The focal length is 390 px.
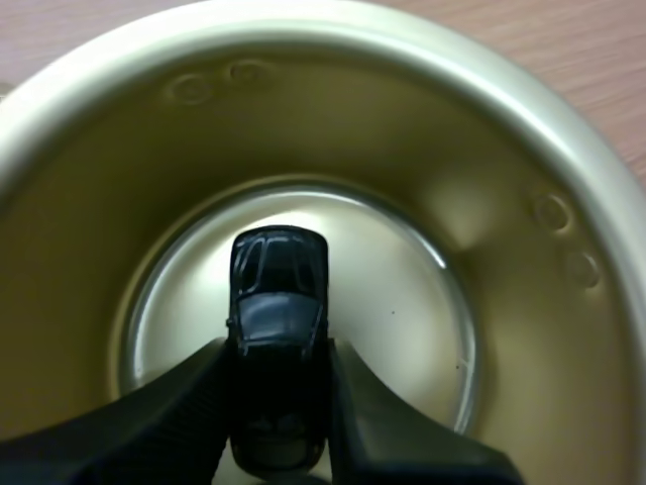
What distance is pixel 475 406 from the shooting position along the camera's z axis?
137mm

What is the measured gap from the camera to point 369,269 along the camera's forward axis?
14.6cm

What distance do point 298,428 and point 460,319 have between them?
7.1 centimetres

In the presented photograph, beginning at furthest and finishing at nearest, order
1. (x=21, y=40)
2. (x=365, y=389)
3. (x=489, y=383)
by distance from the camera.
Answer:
(x=21, y=40) → (x=489, y=383) → (x=365, y=389)

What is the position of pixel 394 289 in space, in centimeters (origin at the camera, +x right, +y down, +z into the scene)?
(2.5, 1.6, 14.5)

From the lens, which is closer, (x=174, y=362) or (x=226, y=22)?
(x=226, y=22)

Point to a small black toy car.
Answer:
(278, 303)

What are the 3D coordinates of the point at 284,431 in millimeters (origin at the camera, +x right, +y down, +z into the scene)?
(-11, 51, 106)

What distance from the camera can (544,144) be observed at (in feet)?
0.282

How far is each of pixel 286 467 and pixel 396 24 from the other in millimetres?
119

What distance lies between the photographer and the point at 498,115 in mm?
89

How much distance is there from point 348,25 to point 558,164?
2.23 inches

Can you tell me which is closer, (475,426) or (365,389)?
(365,389)

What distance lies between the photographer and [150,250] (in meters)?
0.142

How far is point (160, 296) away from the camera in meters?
0.144

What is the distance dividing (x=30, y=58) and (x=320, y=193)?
5.30 inches

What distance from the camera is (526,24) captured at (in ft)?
0.556

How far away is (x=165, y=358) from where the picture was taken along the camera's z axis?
140 mm
